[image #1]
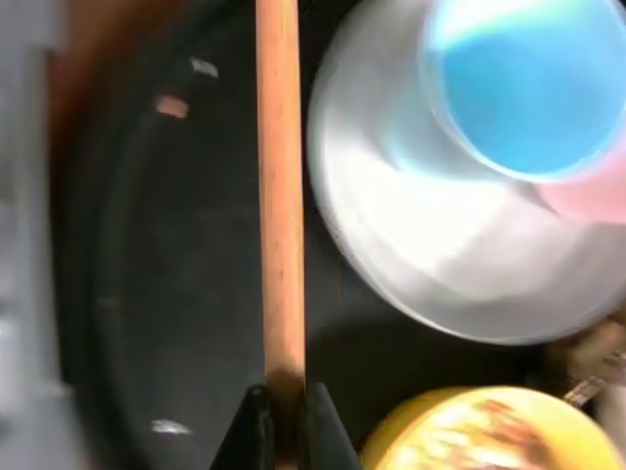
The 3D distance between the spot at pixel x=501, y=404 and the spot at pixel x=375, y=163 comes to 13cm.
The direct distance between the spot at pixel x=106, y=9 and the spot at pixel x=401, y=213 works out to 18cm.
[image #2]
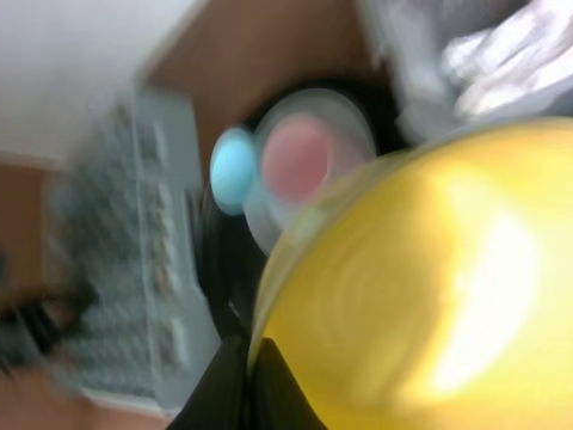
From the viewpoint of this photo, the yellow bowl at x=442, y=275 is 12cm away.
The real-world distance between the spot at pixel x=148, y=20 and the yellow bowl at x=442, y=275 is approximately 70cm.
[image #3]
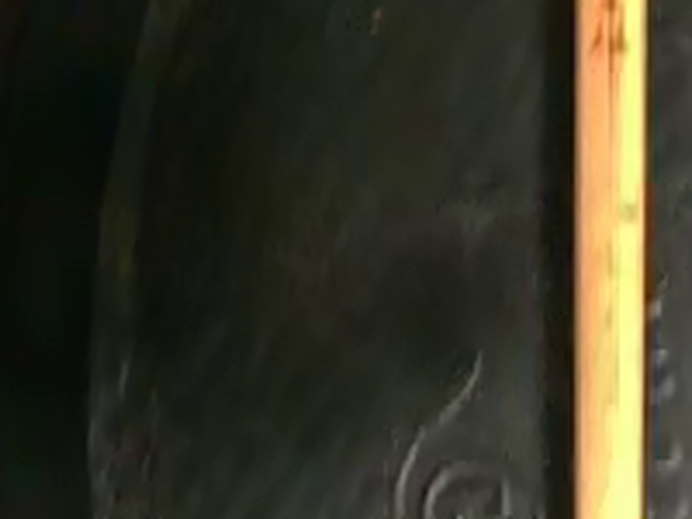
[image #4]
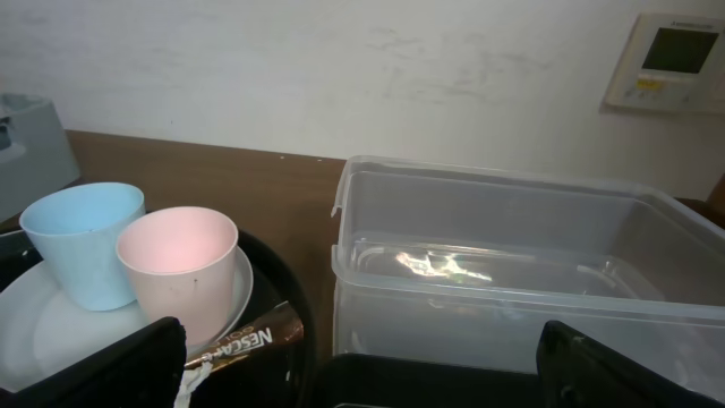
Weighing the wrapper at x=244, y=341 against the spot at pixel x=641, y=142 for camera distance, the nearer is the wrapper at x=244, y=341.
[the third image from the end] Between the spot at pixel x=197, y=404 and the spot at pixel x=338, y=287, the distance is 6cm.
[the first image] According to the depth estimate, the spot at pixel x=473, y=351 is 25cm from the camera.
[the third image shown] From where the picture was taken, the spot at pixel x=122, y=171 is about 14cm away.
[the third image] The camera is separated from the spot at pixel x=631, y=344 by 13cm.
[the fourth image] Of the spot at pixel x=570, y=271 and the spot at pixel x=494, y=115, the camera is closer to the spot at pixel x=570, y=271.
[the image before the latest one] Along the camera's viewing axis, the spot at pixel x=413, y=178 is 13cm out.
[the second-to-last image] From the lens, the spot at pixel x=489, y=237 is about 13cm away.
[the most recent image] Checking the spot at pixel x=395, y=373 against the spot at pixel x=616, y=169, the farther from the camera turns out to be the spot at pixel x=616, y=169.
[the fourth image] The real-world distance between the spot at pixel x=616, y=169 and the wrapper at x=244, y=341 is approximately 67cm.
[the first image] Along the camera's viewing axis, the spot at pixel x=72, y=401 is 20cm out.
